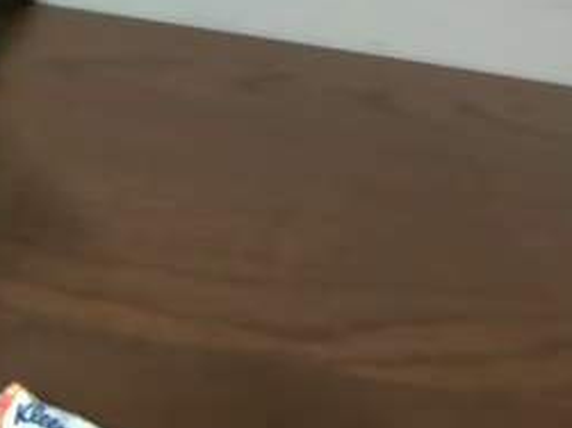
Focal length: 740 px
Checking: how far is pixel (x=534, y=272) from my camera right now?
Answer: ~15.9 in.
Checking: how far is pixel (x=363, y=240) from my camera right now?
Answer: ~15.8 in.
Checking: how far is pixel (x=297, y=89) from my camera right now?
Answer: ~20.8 in.
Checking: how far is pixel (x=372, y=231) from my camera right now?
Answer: ~16.1 in.
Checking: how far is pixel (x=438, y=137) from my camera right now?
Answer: ~19.9 in.
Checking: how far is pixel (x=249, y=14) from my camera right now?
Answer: ~22.8 in.
